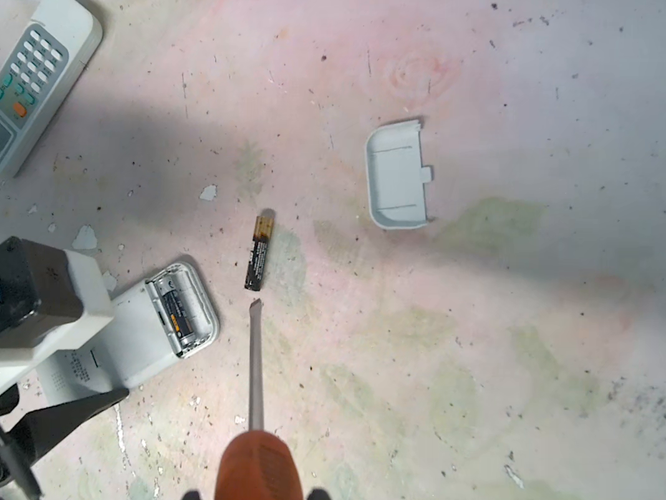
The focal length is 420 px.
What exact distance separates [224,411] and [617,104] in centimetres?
26.6

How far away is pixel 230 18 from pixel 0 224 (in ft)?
0.750

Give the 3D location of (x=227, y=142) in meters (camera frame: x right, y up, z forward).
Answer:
(-0.071, 0.066, 0.274)

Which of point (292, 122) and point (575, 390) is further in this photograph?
point (292, 122)

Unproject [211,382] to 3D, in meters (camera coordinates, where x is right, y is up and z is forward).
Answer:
(-0.079, -0.080, 0.258)

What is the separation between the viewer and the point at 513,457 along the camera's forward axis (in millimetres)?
237

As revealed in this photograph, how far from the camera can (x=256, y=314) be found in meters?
0.256

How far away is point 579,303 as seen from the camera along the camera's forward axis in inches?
9.57

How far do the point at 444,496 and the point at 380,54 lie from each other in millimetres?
237

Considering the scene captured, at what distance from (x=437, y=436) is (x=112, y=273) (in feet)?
0.743

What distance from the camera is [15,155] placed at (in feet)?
0.914

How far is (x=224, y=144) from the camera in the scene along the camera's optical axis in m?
0.274

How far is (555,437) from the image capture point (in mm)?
237

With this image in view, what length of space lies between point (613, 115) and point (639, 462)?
161 mm

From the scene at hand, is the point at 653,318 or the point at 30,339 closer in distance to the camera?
the point at 30,339

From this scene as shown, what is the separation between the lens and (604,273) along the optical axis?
0.244 meters

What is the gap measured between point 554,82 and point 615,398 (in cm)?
15.4

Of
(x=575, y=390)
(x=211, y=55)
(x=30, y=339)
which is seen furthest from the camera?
(x=211, y=55)

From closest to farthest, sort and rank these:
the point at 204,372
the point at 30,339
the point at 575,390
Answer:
1. the point at 30,339
2. the point at 575,390
3. the point at 204,372

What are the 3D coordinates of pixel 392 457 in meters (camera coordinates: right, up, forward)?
(0.031, -0.109, 0.243)

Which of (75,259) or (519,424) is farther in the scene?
(519,424)

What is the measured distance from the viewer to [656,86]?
0.252 metres

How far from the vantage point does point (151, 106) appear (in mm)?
284
